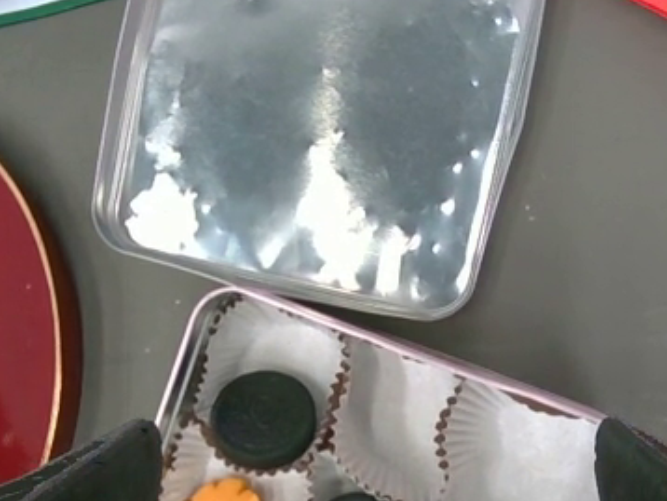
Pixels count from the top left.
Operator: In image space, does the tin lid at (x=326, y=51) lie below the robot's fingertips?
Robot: No.
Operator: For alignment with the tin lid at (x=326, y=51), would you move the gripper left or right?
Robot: Going by the photo, left.
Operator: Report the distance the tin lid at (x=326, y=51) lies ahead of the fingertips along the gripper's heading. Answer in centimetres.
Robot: About 23.0 cm, forward only.
